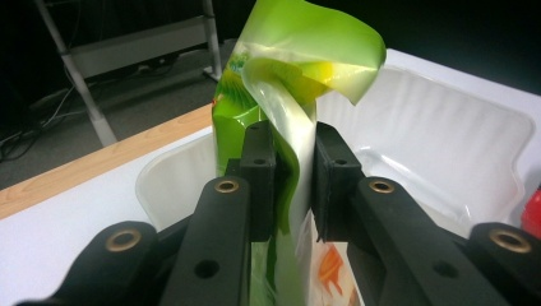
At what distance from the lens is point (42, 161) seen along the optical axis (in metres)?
1.275

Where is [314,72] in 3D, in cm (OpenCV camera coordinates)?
(1.5, -2.7, 9.3)

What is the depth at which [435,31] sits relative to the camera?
523 mm

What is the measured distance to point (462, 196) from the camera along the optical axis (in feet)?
0.797

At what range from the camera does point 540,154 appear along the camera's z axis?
0.302m

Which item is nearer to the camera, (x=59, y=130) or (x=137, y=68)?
(x=59, y=130)

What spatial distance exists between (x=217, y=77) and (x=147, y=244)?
1.898 meters

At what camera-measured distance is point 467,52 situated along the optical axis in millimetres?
487

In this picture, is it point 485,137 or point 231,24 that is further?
point 231,24

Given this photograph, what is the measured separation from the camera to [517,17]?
0.428 m

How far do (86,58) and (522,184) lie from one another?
1630 mm

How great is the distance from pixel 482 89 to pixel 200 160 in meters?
0.441

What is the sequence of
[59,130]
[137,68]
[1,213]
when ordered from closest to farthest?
[1,213]
[59,130]
[137,68]

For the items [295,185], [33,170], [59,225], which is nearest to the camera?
[295,185]

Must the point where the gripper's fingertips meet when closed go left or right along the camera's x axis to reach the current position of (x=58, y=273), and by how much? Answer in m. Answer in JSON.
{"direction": "left", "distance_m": 0.163}

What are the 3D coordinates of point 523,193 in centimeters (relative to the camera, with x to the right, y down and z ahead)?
(24.1, 3.8, 26.1)

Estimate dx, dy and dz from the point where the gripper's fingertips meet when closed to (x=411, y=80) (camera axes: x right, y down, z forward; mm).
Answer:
(121, -60, 138)

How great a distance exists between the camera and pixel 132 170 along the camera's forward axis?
285 mm

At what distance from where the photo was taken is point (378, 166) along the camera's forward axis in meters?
0.287

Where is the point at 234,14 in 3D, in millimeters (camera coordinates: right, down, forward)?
(-271, -1030, 2047)

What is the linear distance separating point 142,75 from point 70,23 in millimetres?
547

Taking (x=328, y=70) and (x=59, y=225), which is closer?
(x=328, y=70)

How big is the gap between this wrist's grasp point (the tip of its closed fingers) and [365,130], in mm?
213

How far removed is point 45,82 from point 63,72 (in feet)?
0.355

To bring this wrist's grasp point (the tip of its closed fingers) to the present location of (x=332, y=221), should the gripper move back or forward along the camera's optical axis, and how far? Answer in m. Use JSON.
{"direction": "back", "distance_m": 0.023}

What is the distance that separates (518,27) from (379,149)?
35.5 cm

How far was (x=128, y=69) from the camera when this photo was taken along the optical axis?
6.092 feet
